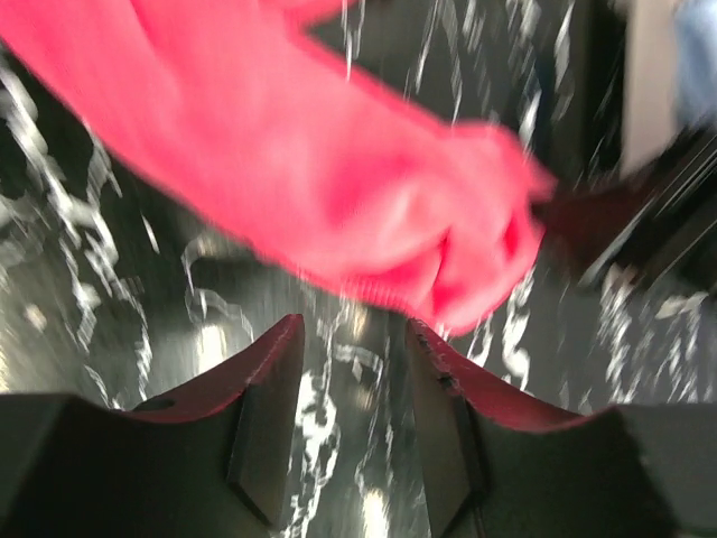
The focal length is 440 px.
Prompt: From the wrist camera view, how far is the red-pink towel located at (397, 207) from the fingertips?
Response: 105 mm.

Prompt: Find: distance between gripper tips and the light blue towel located at (696, 36).
Response: 359 mm.

